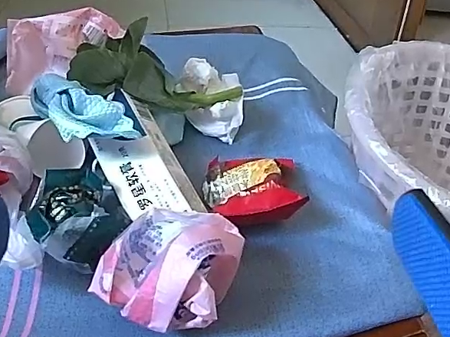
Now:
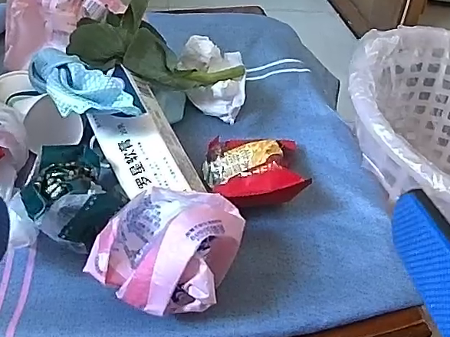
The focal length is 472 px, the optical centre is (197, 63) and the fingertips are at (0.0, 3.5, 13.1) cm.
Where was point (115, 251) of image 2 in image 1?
[119, 271]
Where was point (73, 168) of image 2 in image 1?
[76, 192]
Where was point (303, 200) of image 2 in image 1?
[302, 216]
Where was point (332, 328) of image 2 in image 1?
out of view
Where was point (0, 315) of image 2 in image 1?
[9, 333]
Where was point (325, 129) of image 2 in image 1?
[323, 146]
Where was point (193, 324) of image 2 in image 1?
out of view
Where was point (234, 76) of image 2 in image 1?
[232, 97]
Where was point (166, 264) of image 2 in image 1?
[168, 283]
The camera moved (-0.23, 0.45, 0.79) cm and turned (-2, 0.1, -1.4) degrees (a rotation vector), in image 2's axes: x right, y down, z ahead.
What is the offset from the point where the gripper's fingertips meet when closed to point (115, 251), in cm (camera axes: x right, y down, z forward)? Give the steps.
Same point in image 1: (119, 271)
Lens distortion: too large to triangulate
Depth ≈ 22.6 cm
Right of the camera ≈ -4.2 cm
Down from the camera ≈ 9.7 cm
From the fingertips = (right, down, depth) − fingertips = (-4.2, 9.7, 22.6) − (0.0, 3.5, 13.1) = (-4.2, 6.2, 9.5) cm
Between the fingers? no
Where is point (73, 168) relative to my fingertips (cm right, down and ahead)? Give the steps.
Same point in image 1: (76, 192)
Lens distortion: small
With the camera's turn undone = (76, 192) rotated by (2, -0.1, 1.4) degrees = (73, 172)
Disparity in y = 172 − 168 = 4 px, too small to triangulate
Depth ≈ 27.3 cm
Right of the camera ≈ -7.5 cm
Down from the camera ≈ 6.4 cm
From the fingertips = (right, down, depth) − fingertips = (-7.5, 6.4, 27.3) − (0.0, 3.5, 13.1) = (-7.5, 2.9, 14.2) cm
Between the fingers? no
